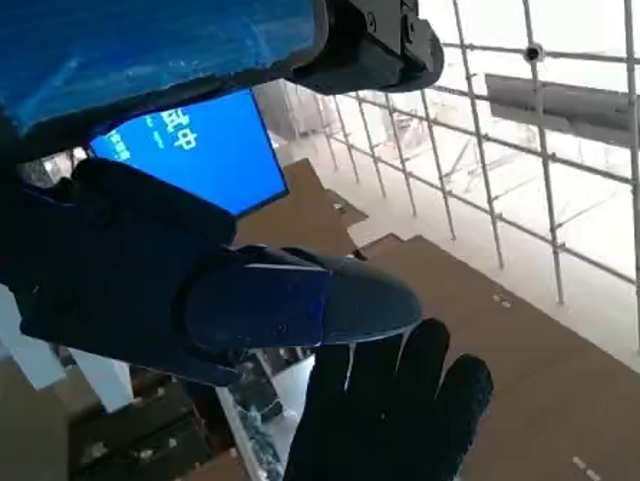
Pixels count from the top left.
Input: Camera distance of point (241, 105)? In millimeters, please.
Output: 1192 mm from the camera.
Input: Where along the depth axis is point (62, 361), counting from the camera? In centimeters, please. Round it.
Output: It's about 105 cm away.
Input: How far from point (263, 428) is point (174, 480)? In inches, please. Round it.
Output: It's about 27 in.
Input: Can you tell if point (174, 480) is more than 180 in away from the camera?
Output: No.
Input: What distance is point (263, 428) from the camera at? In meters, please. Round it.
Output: Estimated at 3.17 m.
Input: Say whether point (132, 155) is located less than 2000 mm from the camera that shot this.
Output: Yes.
